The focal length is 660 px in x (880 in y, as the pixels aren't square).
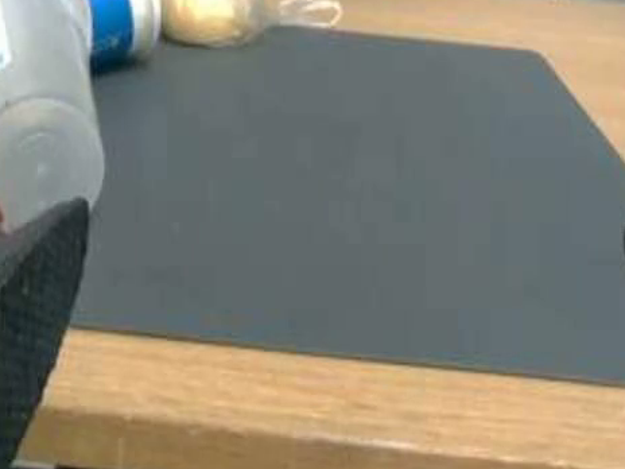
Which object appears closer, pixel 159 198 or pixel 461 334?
pixel 461 334

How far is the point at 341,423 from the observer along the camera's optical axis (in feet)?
0.732

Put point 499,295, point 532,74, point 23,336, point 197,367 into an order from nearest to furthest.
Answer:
point 23,336 < point 197,367 < point 499,295 < point 532,74

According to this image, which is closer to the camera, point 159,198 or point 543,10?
point 159,198

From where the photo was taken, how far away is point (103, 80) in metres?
0.452

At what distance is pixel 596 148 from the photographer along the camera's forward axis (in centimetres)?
41.4

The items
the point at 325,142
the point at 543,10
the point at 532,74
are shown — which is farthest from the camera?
the point at 543,10

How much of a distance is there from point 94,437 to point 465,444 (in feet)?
0.408

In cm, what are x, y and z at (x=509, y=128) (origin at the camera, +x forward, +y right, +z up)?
(43.1, 13.0, 5.2)

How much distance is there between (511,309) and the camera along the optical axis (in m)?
0.277

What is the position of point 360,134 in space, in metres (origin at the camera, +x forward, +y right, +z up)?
(0.410, 0.030, 0.047)

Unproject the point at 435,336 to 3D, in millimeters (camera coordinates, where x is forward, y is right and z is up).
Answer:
(260, 48, -30)

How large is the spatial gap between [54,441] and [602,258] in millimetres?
246

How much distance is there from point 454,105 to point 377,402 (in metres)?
0.268

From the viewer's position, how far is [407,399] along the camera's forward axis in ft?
0.767

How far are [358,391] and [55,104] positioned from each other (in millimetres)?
158

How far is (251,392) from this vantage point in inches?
9.12

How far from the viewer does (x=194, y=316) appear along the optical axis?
0.858 ft

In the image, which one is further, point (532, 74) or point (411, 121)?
point (532, 74)

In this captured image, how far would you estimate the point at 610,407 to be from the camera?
23.5 cm

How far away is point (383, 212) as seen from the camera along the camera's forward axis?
33.5 centimetres

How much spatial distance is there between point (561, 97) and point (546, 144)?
87 mm

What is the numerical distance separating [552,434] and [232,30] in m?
0.383
